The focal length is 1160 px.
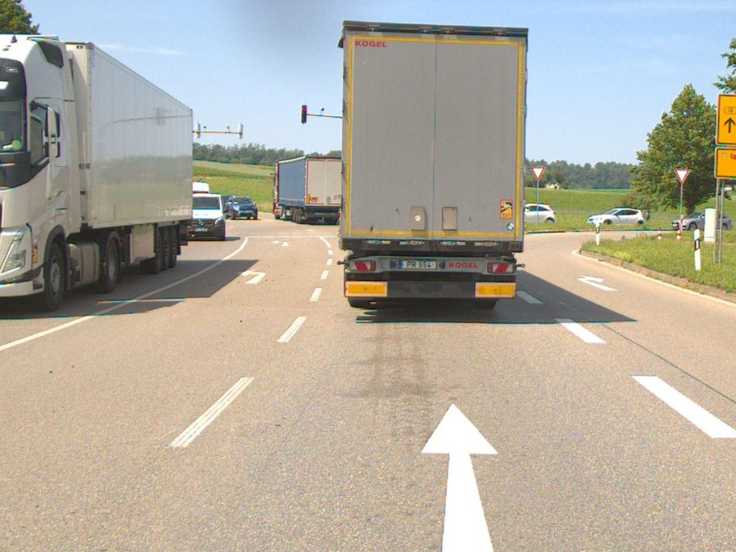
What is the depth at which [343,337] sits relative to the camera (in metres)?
14.2

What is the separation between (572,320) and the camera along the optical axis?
1655 cm

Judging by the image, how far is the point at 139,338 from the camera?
46.0ft

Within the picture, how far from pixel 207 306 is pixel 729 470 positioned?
12.5 m

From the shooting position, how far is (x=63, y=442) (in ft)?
25.8

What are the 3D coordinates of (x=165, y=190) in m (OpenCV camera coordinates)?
(-4.61, -1.88, 27.15)

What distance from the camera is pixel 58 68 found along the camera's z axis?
17959 mm

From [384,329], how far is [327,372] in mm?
4238

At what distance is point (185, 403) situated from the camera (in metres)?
9.45

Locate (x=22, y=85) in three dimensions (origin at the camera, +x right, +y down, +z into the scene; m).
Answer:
(-4.87, -2.59, 16.94)

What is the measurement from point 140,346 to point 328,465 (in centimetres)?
650

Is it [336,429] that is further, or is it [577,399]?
[577,399]

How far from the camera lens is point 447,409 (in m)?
9.19

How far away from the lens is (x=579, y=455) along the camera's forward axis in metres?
7.46

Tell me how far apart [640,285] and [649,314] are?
23.8 feet

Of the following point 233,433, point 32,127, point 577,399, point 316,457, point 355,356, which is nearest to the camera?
point 316,457

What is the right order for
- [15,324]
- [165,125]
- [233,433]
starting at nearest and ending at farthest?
[233,433]
[15,324]
[165,125]

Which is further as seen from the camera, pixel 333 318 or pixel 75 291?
pixel 75 291

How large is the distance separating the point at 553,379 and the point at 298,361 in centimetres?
269

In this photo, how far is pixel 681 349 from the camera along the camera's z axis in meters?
13.2

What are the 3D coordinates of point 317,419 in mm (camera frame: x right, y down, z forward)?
(-368, 1013, 8762)

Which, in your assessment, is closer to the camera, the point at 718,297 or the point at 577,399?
the point at 577,399

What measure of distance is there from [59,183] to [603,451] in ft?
39.7
